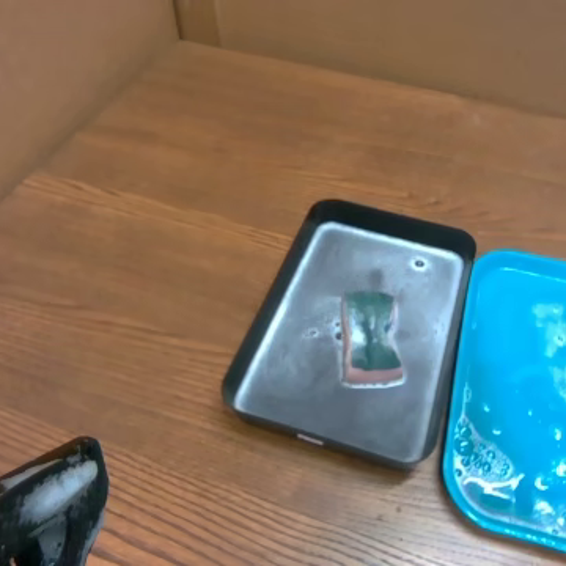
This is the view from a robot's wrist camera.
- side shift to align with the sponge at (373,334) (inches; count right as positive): +0.8
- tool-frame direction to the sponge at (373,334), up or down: down
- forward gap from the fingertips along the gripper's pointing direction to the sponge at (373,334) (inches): 14.2
